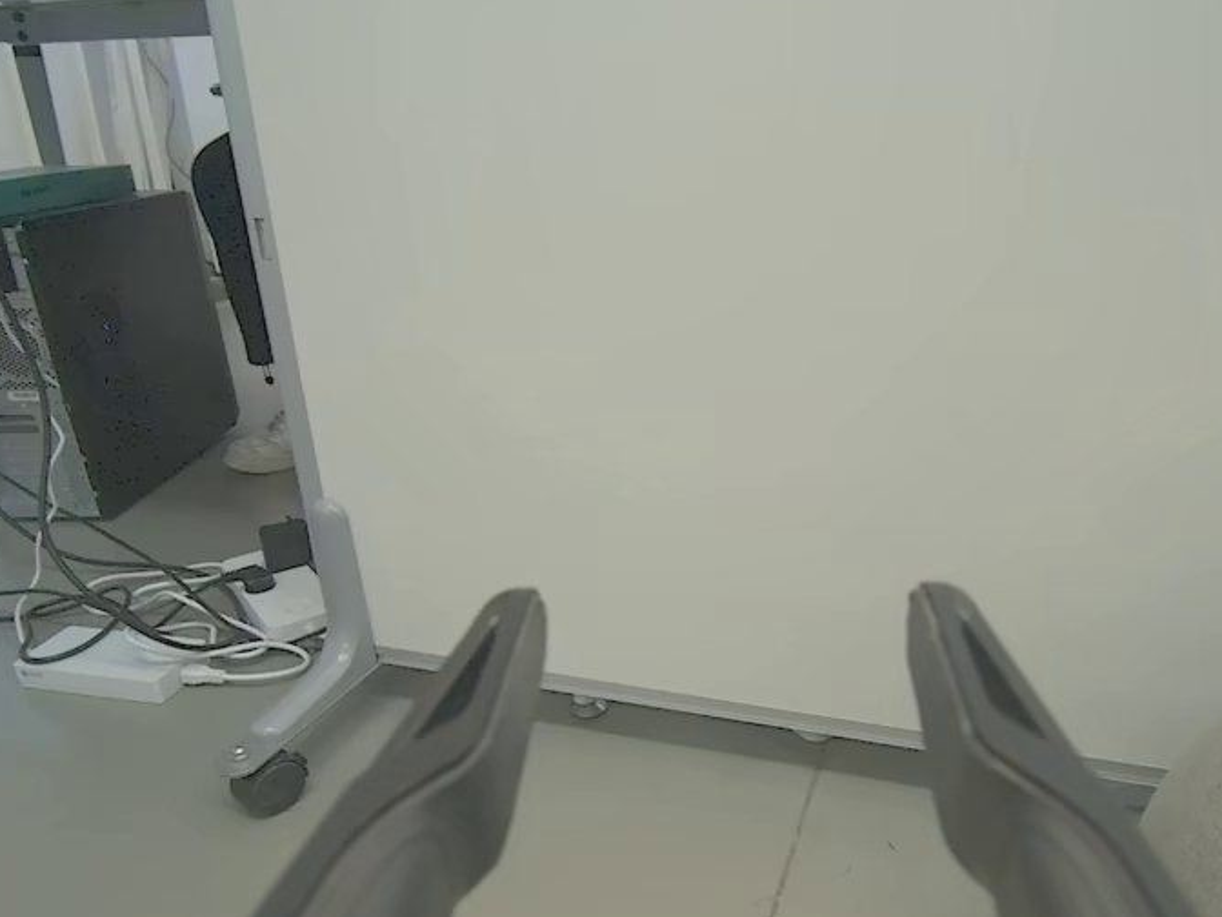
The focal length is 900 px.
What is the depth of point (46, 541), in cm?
118.3
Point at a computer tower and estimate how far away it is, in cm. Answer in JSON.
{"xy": [97, 268], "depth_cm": 139.6}
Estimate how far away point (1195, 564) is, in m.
0.697
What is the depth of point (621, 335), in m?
0.730
